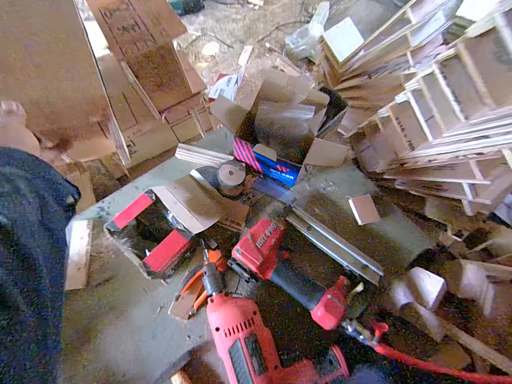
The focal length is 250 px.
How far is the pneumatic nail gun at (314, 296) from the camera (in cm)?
42.0
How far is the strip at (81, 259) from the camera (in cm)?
44.6
